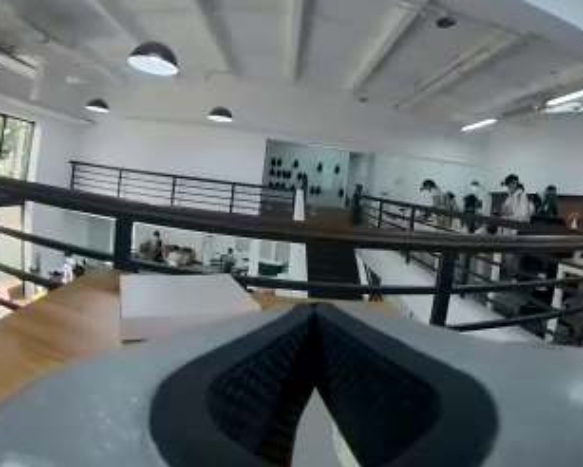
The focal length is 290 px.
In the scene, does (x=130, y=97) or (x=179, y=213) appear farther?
(x=130, y=97)

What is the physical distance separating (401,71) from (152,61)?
4.804 m

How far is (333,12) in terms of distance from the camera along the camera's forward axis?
3578 mm

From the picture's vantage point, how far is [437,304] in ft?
3.859

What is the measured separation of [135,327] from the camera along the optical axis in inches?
23.87

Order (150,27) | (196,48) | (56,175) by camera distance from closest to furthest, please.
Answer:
(150,27), (196,48), (56,175)

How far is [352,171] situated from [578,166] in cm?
547.3

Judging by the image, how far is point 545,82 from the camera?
369.1 cm

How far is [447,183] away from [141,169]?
8.206 metres

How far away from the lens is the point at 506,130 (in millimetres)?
5838

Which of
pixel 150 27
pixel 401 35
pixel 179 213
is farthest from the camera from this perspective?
pixel 150 27

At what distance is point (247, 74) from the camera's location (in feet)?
20.532

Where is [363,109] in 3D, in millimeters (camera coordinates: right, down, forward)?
(1901, -3247, 6884)

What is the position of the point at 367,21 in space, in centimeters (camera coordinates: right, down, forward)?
(119.9, -336.0, 366.2)

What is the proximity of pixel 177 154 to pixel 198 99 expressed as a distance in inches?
60.26

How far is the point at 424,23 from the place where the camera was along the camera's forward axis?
324.8cm

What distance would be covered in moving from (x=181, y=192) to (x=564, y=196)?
9025 mm

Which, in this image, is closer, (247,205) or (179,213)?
(179,213)

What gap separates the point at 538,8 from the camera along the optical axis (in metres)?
0.872

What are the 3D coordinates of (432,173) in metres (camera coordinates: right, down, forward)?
(3.776, -1.499, 7.034)

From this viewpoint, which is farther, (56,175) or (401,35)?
(56,175)

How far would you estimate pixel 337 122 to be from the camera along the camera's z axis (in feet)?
22.803

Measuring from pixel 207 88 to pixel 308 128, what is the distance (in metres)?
2.815
